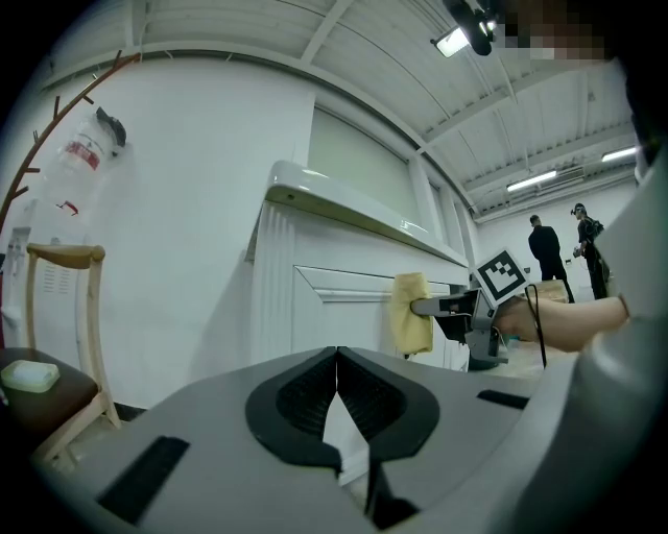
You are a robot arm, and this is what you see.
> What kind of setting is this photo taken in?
Indoors, in a white-walled room
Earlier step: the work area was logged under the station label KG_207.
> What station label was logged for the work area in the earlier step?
KG_207
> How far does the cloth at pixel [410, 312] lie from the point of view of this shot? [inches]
11.1 inches
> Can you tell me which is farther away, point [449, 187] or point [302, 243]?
Point [449, 187]
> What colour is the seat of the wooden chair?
Dark brown
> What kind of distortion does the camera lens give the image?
Wide-angle fisheye distortion
